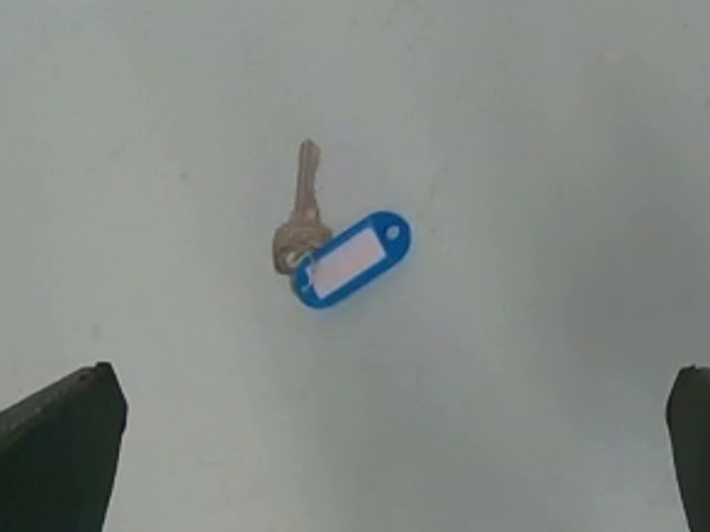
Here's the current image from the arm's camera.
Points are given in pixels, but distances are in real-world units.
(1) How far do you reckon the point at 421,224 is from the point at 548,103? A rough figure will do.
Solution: 6 centimeters
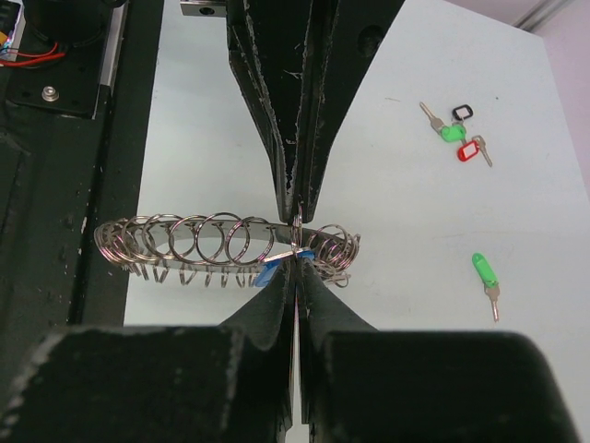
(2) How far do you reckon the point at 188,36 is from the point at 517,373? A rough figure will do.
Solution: 48 centimeters
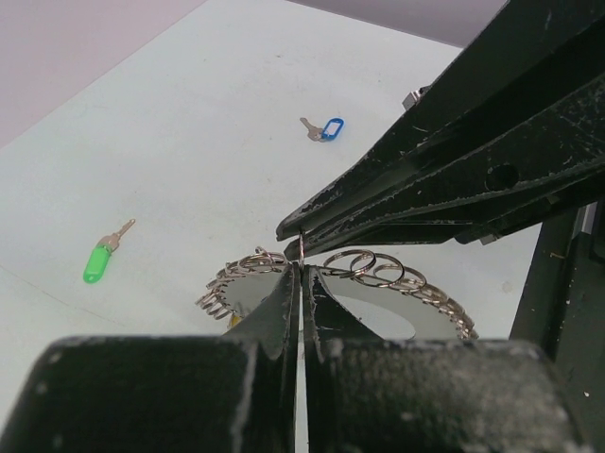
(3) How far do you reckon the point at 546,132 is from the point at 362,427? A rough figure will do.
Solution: 10 centimeters
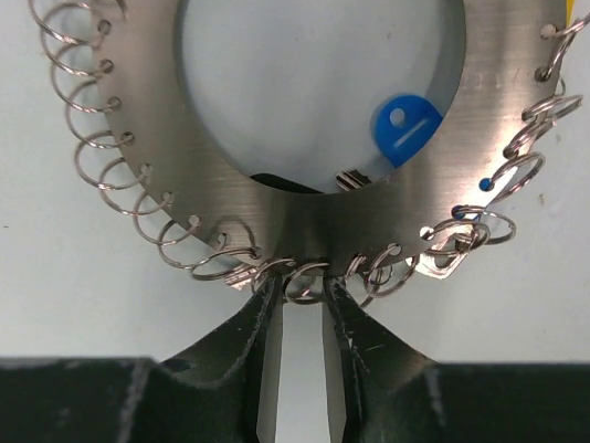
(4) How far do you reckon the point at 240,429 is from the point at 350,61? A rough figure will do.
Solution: 12 centimeters
